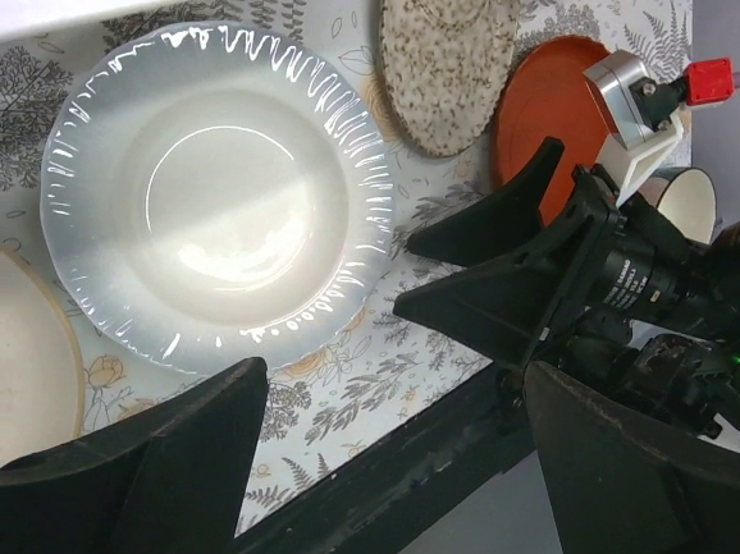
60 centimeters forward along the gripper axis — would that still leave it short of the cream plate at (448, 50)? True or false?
False.
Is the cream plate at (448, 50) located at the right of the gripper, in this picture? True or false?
True.
